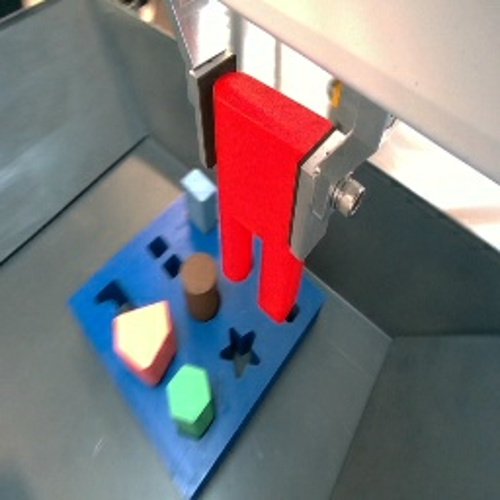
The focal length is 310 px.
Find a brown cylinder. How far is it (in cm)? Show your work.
Location: (198, 274)
Edge pixels: (184, 289), (215, 285)
Size in the image = sqrt((215 - 184)^2 + (289 - 285)^2) = 31 px
Physical size: about 3.3 cm
Distance = focal length * physical size / size in the image = 310 * 3.3 / 31 = 33.0 cm
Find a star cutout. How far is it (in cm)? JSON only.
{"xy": [241, 352], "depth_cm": 38.5}
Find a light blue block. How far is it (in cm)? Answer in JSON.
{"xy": [202, 194], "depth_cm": 38.3}
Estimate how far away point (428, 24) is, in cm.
5.9
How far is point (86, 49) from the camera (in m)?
0.514
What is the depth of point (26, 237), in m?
0.464
